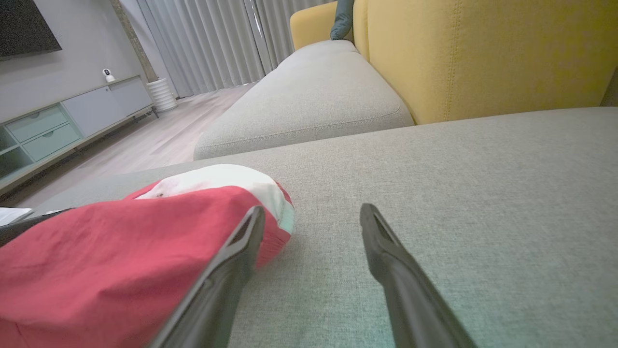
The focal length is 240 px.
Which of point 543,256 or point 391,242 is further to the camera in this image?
point 543,256

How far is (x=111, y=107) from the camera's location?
87.68 inches

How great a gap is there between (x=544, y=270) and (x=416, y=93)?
0.487 m

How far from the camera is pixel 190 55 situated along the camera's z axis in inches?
133.65

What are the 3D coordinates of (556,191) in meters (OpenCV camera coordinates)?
(0.189, -0.002, 0.175)

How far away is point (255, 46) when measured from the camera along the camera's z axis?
327.0cm

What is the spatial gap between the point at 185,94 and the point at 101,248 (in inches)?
169.72

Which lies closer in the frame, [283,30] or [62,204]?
[62,204]

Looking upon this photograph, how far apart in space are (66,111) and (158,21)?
2.190 m

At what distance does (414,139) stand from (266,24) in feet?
11.929

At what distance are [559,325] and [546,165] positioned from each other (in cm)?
15.5

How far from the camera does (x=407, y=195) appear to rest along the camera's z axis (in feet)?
0.658

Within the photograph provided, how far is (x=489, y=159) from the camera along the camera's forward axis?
225 mm

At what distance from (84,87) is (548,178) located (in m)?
3.385

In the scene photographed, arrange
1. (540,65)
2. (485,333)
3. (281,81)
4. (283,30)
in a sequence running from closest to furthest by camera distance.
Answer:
(485,333) → (540,65) → (281,81) → (283,30)

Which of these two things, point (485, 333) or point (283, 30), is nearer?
point (485, 333)

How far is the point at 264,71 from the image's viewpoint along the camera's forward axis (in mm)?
3436

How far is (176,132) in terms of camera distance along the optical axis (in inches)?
81.10

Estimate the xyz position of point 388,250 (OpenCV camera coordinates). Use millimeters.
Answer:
(26, 19, 79)

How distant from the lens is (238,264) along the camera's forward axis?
3.13 inches

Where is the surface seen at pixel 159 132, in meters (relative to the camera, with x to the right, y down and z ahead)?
(-1.398, -0.565, 2.191)

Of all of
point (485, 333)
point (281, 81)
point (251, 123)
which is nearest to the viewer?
point (485, 333)

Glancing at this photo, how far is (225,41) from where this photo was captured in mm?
3255
